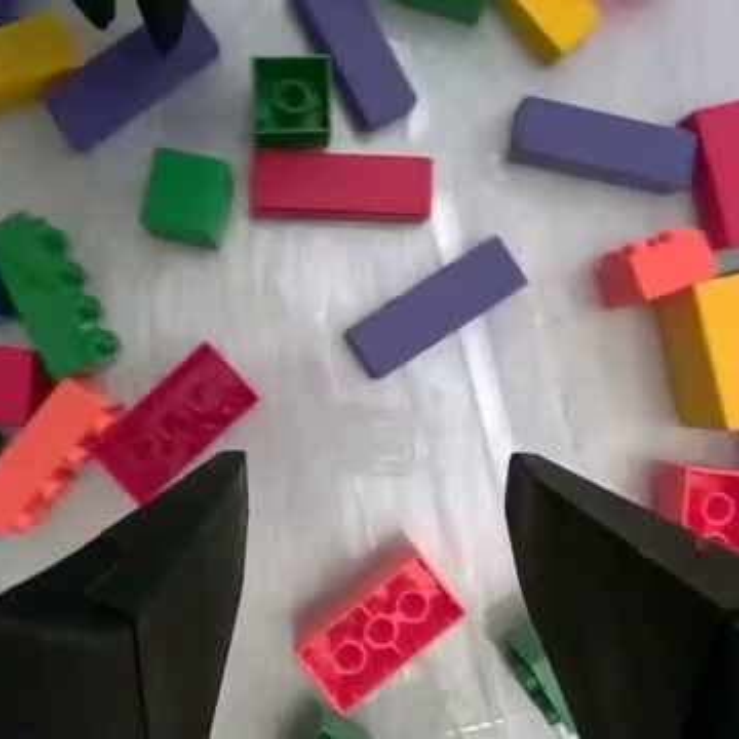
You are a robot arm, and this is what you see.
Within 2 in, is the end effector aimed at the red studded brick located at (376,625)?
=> no
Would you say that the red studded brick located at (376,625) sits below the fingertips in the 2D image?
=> yes
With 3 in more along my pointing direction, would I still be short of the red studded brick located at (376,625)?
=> yes
